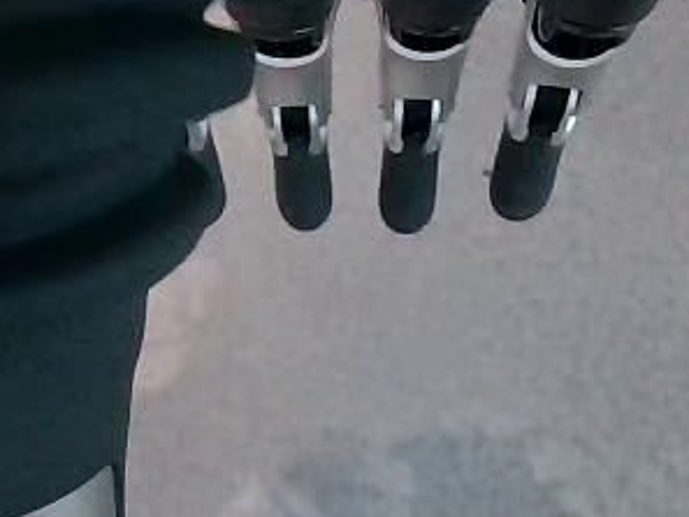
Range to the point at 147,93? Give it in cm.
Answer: Maybe 6.5 centimeters.
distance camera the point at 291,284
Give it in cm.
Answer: 53.9 centimeters from the camera.
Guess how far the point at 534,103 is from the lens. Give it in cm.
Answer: The depth is 16.6 centimeters.
